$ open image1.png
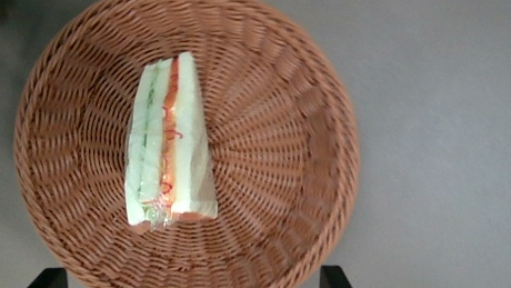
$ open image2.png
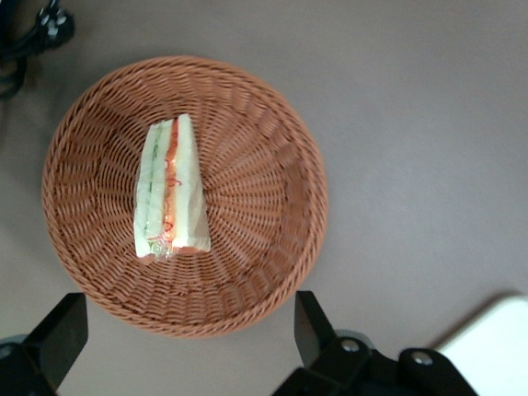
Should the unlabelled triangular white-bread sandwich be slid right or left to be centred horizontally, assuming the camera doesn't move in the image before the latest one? right
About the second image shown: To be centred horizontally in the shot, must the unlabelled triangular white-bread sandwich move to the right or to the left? right
